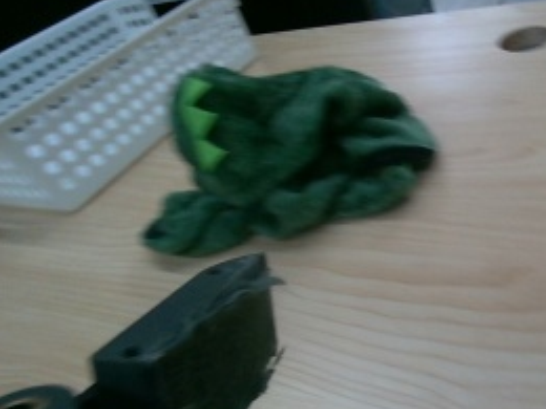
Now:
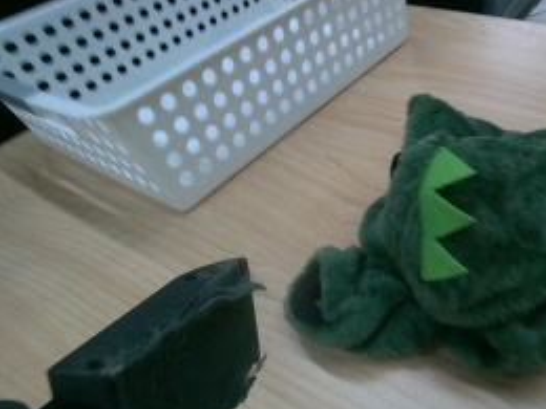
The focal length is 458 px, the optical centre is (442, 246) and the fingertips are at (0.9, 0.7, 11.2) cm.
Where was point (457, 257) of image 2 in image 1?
[220, 147]
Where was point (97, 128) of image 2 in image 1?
out of view
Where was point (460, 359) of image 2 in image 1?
[264, 235]
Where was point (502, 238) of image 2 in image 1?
[258, 133]
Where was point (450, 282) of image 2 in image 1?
[225, 168]
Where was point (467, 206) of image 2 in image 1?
[217, 111]
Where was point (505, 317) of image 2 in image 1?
[270, 186]
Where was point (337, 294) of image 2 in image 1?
[170, 213]
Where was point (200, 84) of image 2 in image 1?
[62, 106]
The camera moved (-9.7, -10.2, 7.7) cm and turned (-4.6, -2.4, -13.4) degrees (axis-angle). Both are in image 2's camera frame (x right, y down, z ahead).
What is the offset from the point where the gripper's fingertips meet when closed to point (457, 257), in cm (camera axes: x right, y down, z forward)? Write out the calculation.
Same point in image 1: (220, 147)
Lens distortion: small
Without the rotation = (220, 147) rotated by (4.6, 2.4, 13.4) degrees = (271, 63)
Parallax in y = 63 − 257 = -194 px
Pixels from centre = 63 − 246 = -183 px
Depth = (focal length × move down − pixels from centre × move ahead) / parallax = (458 × (-10.2) − (-183) × 7.7) / (-194) = (-4671.6 − (-1409.1)) / (-194) = -3262.5 / (-194) = 16.8 cm
Right of the camera = (x − centre x) × depth / focal length = (457 − 442) × 16.8 / 458 = 0.6 cm
Down from the camera = (y − centre y) × depth / focal length = (257 − 246) × 16.8 / 458 = 0.4 cm
From the fingertips = (right, down, depth) − fingertips = (0.6, 0.4, 16.8) − (0.9, 0.7, 11.2) = (-0.3, -0.3, 5.6) cm
Between the fingers? no
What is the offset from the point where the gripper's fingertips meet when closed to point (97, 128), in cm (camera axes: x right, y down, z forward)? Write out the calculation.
Same point in image 1: out of view, so can't triangulate
Estimated depth ≈ 25.5 cm
Right of the camera ≈ -19.4 cm
Down from the camera ≈ -6.7 cm
From the fingertips = (right, down, depth) − fingertips = (-19.4, -6.7, 25.5) − (0.9, 0.7, 11.2) = (-20.3, -7.4, 14.3) cm
Between the fingers? no
